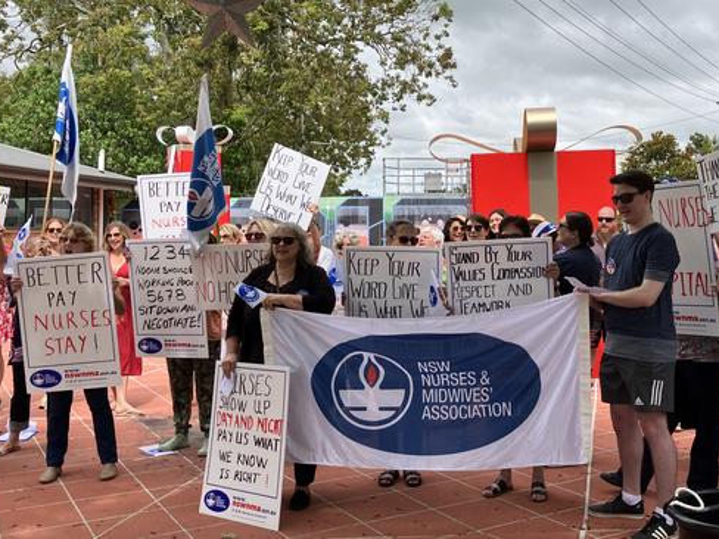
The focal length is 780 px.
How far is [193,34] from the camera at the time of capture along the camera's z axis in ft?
81.3

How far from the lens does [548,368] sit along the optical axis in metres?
4.55

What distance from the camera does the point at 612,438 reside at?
6.68 m

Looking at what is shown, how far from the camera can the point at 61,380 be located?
5627 millimetres

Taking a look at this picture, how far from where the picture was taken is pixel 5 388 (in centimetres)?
907

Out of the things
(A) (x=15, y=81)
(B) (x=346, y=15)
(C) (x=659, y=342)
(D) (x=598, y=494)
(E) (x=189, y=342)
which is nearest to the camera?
(C) (x=659, y=342)

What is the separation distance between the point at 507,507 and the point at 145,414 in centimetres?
425

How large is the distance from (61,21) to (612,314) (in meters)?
27.3

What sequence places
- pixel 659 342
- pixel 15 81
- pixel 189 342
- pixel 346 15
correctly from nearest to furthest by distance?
pixel 659 342
pixel 189 342
pixel 346 15
pixel 15 81

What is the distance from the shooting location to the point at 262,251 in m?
5.78

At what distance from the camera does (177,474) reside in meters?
5.73

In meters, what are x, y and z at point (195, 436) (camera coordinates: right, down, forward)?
(-1.43, 1.46, 6.82)

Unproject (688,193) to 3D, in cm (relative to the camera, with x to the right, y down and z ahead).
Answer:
(229, -53, 539)

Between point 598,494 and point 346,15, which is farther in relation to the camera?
point 346,15

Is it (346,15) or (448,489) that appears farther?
(346,15)

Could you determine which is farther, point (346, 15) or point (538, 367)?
point (346, 15)

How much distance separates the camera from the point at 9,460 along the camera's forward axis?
20.4 ft

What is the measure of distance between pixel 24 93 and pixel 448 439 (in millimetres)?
30517

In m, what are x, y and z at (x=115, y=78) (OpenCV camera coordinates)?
(-7.85, -6.15, 25.25)

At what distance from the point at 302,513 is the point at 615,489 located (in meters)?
2.12

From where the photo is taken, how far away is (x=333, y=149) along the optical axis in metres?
28.3

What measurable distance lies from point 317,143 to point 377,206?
3.20 m

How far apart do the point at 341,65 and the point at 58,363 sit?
2001 centimetres
